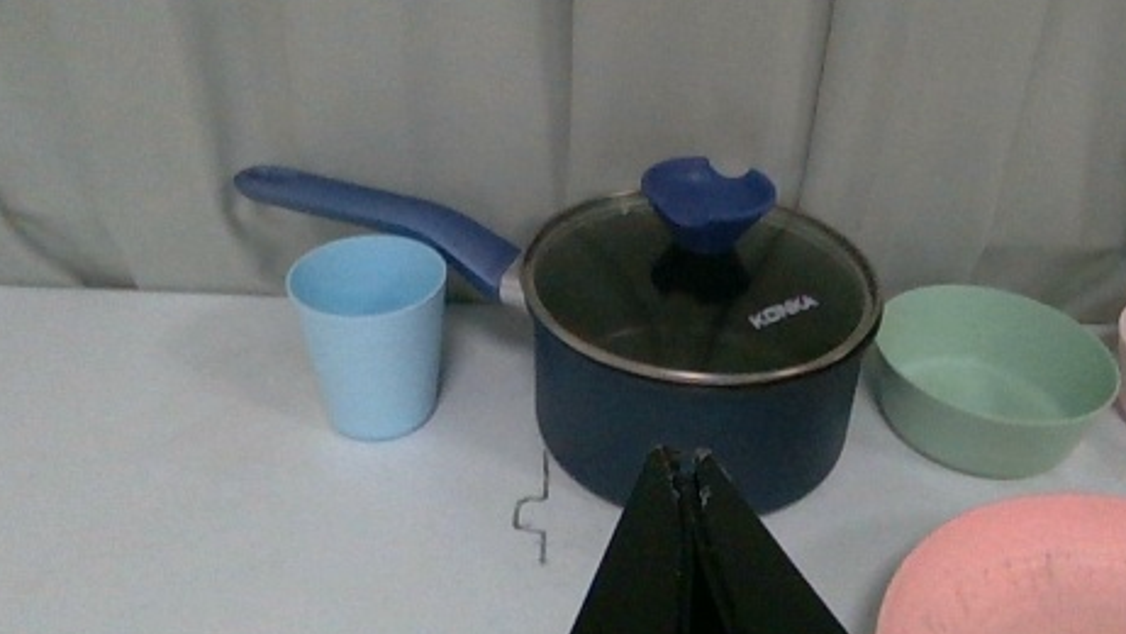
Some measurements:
Give me the width of the light blue cup at 364,284, please.
(1) 0.06 meters
(2) 0.02 meters
(3) 0.12 meters
(4) 0.03 meters
-> (1)
Compute the real length of the light blue cup at 364,284.
(1) 0.10 meters
(2) 0.03 meters
(3) 0.06 meters
(4) 0.19 meters
-> (1)
Please tell me whether the lid at 776,308 or the light blue cup at 364,284 is farther from the camera.
(1) the light blue cup
(2) the lid
-> (1)
